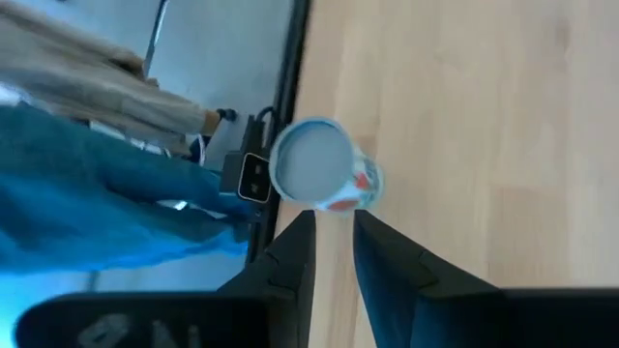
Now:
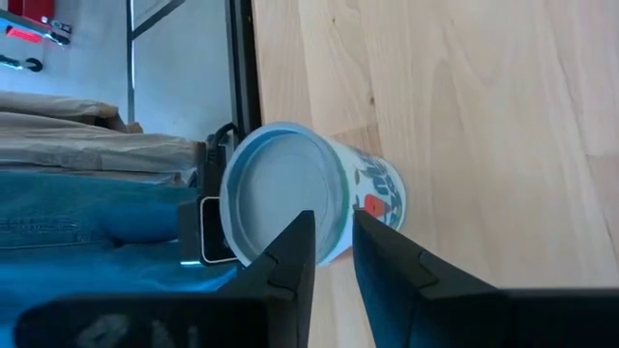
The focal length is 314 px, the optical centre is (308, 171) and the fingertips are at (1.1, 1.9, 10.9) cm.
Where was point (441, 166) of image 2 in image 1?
[409, 174]
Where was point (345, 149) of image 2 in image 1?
[357, 147]
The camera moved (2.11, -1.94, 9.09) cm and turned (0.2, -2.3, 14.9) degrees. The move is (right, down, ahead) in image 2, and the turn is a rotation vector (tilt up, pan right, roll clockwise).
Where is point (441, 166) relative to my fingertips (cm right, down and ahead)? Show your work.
Same point in image 1: (409, 174)
Lens distortion: small
Corrected for the turn = (409, 174) rotated by (-0.2, 2.3, -14.9) degrees = (420, 147)
Disparity in x = 420 - 441 = -21 px
Pixels from centre = 420 - 308 = 112 px
Depth = (focal length * move right - pixels from centre * move ahead) / disparity = (314 * 2.11 - 112 * 9.09) / (-21) = (662.54 - 1018.08) / (-21) = -355.54 / (-21) = 16.9 cm
Right of the camera = (x - centre x) * depth / focal length = (441 - 308) * 16.9 / 314 = 7.2 cm
Down from the camera = (y - centre y) * depth / focal length = (166 - 171) * 16.9 / 314 = -0.3 cm
Offset = (right, down, depth) - fingertips = (7.2, -0.3, 16.9) - (1.1, 1.9, 10.9) = (6.1, -2.2, 6.0) cm
Between the fingers? no
